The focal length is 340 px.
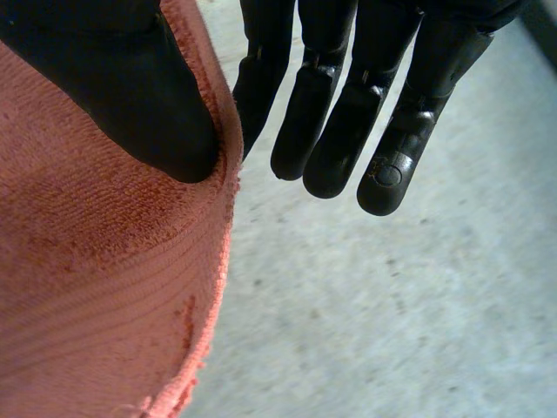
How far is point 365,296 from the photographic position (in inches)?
23.73

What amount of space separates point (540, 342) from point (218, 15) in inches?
37.31

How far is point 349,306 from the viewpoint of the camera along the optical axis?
23.01 inches

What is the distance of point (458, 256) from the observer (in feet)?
2.331

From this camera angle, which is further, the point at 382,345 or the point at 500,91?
the point at 500,91

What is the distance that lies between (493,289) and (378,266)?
0.975 ft

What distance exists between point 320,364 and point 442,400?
0.250m

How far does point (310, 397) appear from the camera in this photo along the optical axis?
517 millimetres

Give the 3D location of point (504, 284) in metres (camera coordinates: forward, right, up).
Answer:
(0.736, 0.496, -0.169)

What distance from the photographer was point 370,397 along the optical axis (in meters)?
0.552

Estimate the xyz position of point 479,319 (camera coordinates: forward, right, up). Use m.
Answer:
(0.684, 0.412, -0.228)

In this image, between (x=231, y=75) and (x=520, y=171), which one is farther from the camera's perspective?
(x=520, y=171)

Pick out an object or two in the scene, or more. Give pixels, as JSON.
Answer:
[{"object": "towel", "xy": [87, 288]}]

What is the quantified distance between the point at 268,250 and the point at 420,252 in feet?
1.054

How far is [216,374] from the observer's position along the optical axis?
479 mm

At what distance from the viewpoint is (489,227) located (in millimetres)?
769

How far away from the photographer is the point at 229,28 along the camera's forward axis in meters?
0.660

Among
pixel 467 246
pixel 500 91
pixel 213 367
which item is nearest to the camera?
pixel 213 367
